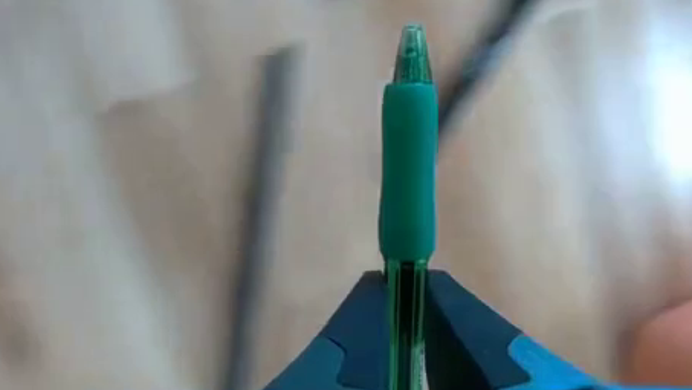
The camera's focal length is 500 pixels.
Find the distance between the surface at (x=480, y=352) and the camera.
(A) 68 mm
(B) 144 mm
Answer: (A) 68 mm
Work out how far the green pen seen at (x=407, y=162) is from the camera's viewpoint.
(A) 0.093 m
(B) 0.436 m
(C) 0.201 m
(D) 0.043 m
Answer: (A) 0.093 m
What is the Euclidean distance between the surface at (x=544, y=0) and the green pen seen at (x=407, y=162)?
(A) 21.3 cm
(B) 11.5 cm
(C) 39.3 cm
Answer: (A) 21.3 cm
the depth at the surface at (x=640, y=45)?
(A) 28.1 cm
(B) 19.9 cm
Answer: (A) 28.1 cm
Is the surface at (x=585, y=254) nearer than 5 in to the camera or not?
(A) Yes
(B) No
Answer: (B) No
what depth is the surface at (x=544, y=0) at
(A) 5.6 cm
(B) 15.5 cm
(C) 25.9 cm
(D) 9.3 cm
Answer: (C) 25.9 cm
